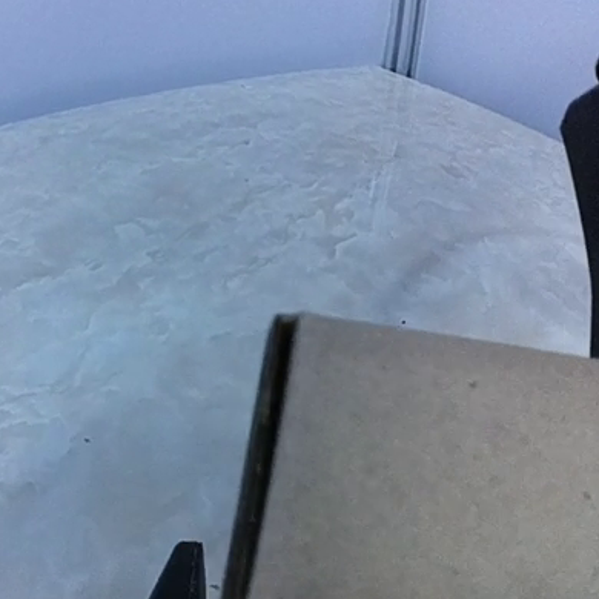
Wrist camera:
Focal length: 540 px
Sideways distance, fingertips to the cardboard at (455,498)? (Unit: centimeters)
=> right 2.3 cm
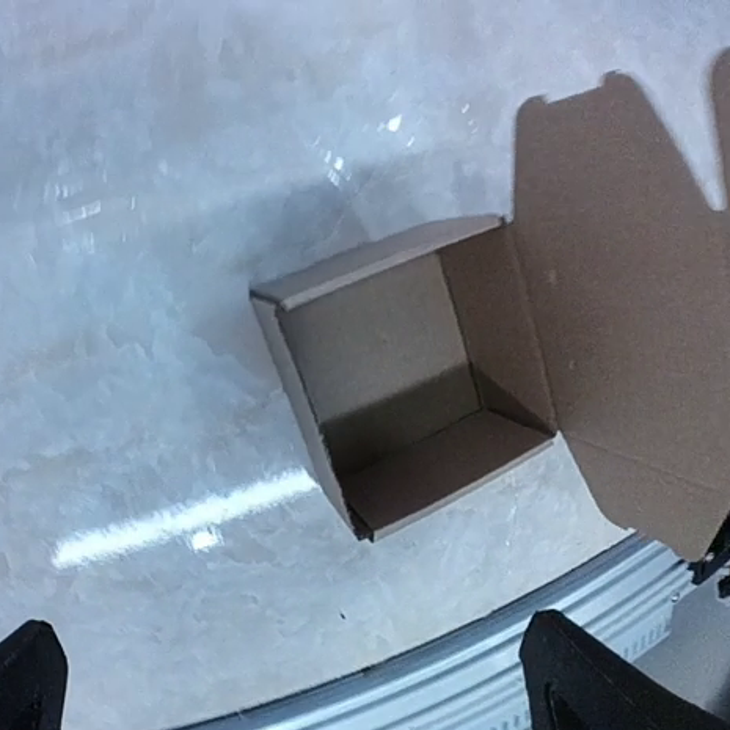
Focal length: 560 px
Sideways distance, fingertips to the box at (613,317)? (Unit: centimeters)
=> right 11.9 cm
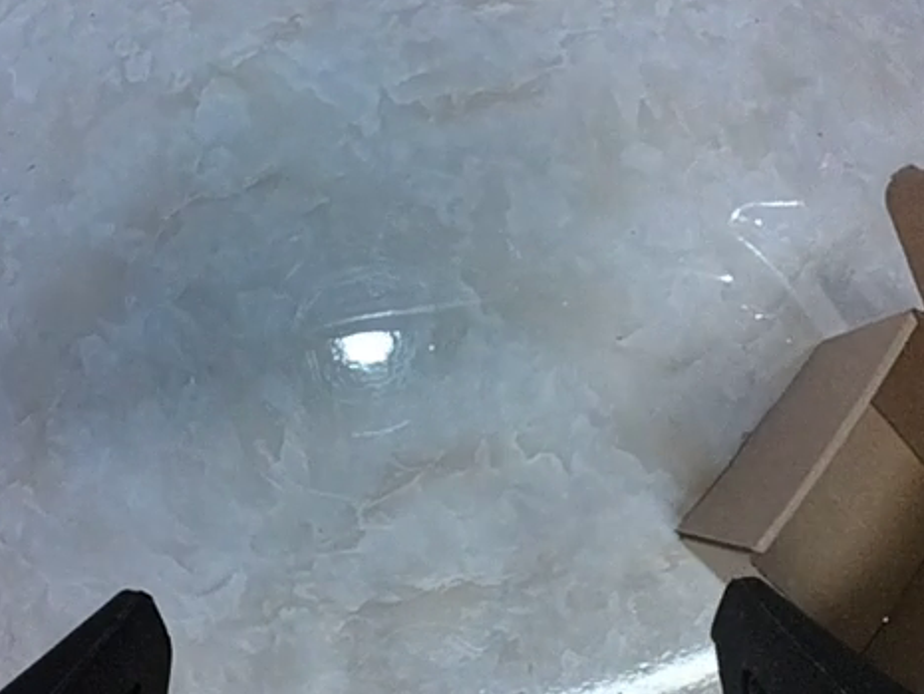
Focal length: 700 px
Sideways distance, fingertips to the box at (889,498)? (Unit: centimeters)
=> right 19.5 cm
